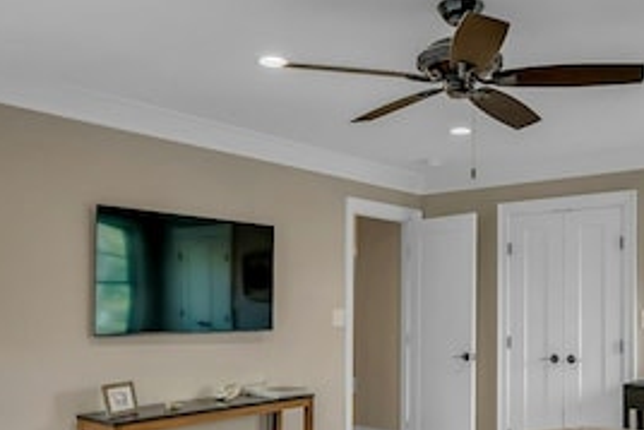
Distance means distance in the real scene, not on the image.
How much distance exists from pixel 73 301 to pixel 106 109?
3.40 ft

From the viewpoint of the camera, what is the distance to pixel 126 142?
4.21 metres

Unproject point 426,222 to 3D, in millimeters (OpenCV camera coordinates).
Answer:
(874, 70, 5869)

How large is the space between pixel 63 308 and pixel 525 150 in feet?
10.3

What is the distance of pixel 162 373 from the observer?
424cm

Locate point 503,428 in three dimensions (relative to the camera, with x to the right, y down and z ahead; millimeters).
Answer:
(1393, 1636, 5251)

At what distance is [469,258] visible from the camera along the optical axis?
18.2 ft

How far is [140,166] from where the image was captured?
427 centimetres

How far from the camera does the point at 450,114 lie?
416cm

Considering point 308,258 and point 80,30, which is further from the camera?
point 308,258

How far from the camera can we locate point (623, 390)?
4.47m

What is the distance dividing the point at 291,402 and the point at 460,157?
87.3 inches

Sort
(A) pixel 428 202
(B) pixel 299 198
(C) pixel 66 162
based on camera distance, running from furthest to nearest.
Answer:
(A) pixel 428 202, (B) pixel 299 198, (C) pixel 66 162

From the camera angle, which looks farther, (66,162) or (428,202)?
(428,202)

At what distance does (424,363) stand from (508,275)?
1.04 metres

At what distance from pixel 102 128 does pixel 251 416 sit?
6.39 feet

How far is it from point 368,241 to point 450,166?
46.4 inches

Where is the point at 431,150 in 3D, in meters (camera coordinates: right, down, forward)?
(0.79, -0.45, 5.11)

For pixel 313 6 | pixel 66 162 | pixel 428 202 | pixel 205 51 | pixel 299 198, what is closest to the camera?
pixel 313 6

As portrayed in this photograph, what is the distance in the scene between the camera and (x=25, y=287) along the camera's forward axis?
3743 millimetres

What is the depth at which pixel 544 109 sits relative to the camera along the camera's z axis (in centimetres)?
394

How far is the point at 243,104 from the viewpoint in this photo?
13.5 feet

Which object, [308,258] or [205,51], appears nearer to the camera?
[205,51]
